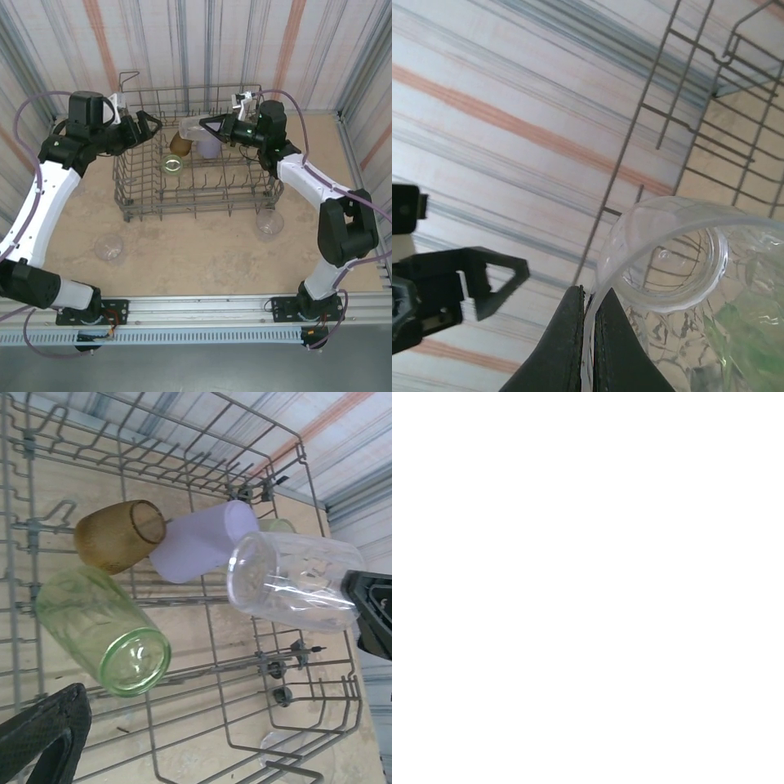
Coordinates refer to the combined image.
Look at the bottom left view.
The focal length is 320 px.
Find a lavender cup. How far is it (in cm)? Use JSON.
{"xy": [202, 539], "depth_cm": 35.7}
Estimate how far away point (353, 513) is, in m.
0.87
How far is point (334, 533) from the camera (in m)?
0.91
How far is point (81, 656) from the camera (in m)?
0.26
